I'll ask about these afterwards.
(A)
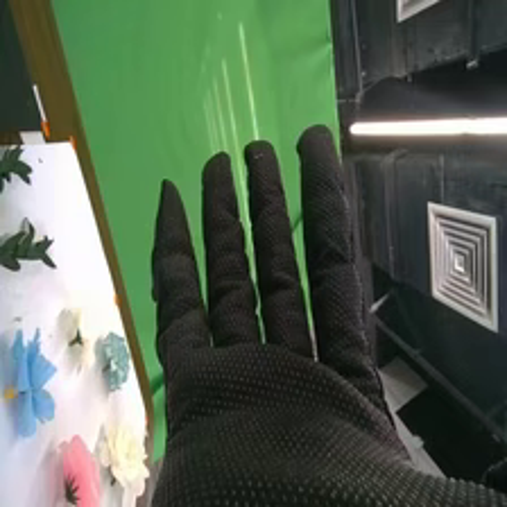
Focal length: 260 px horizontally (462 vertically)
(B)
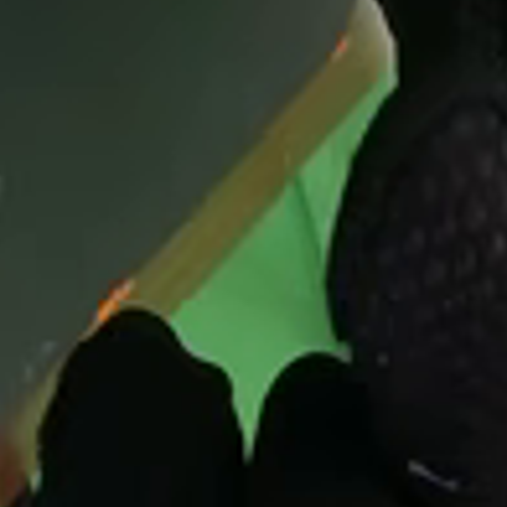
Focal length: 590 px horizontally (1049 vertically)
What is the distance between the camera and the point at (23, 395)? 32.0 centimetres.
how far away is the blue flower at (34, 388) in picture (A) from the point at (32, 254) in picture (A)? 8.1 centimetres or so.
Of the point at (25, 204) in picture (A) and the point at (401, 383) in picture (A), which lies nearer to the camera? The point at (25, 204) in picture (A), it seems.
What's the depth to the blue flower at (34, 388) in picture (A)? Close to 23.1 centimetres.
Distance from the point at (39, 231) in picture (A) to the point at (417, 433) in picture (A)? Somewhere around 336.7 centimetres.
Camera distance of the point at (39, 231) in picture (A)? I'd say 29.4 centimetres.
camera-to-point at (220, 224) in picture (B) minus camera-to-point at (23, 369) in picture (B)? by 8.8 centimetres
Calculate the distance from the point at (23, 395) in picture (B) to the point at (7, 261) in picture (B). Straight line: 8.4 centimetres.
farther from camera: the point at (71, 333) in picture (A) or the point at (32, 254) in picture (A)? Probably the point at (71, 333) in picture (A).
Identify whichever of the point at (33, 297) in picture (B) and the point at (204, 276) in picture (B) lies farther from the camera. The point at (204, 276) in picture (B) is the farther one.
